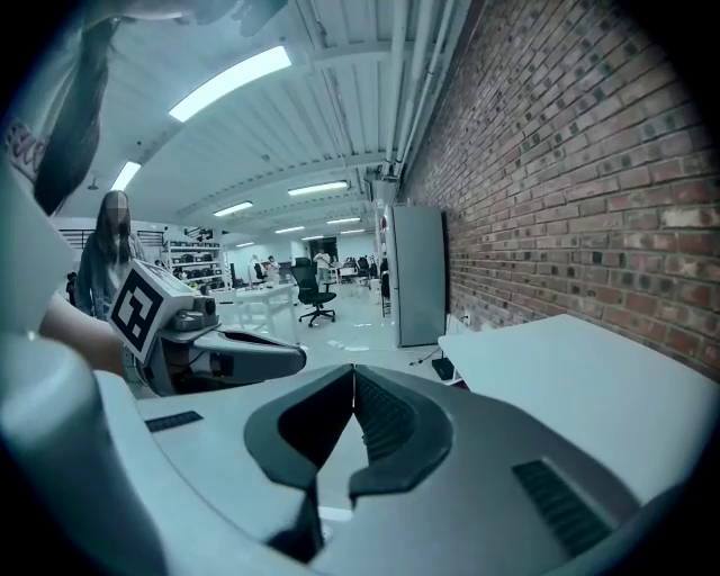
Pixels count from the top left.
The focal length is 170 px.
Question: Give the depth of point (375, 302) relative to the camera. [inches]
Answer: 150 in

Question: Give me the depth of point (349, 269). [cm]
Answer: 398 cm

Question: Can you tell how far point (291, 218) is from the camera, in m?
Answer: 4.00 m

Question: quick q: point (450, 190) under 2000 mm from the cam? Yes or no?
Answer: yes

